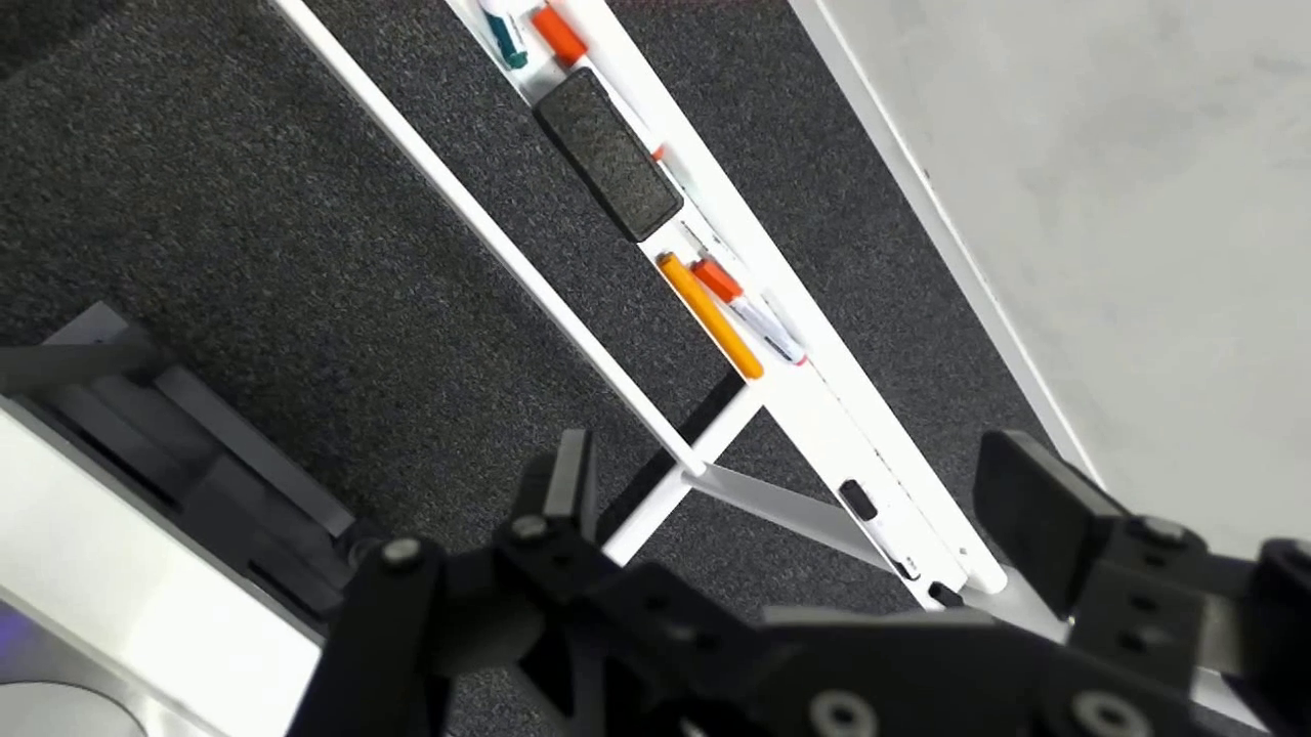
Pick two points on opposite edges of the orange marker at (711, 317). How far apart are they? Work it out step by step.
Actual size: about 14.0 cm
Endpoints: (662, 254), (758, 377)
Apparent size = sqrt((758 - 662)^2 + (377 - 254)^2) = 156 px
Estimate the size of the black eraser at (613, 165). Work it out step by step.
Actual size: about 12.4 cm
Endpoints: (557, 86), (658, 228)
Apparent size = sqrt((658 - 557)^2 + (228 - 86)^2) = 174 px
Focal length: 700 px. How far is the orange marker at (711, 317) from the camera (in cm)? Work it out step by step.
Depth = focal length * actual size / apparent size = 700 * 14.0 / 156 = 62.8 cm
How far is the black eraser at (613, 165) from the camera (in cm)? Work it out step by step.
Depth = focal length * actual size / apparent size = 700 * 12.4 / 174 = 49.9 cm
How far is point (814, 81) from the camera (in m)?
1.609
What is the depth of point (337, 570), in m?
1.153
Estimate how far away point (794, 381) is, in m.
0.644
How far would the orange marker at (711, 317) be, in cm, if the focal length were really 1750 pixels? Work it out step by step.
Depth = focal length * actual size / apparent size = 1750 * 14.0 / 156 = 157.1 cm
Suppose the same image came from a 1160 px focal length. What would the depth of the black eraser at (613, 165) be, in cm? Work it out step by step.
Depth = focal length * actual size / apparent size = 1160 * 12.4 / 174 = 82.7 cm
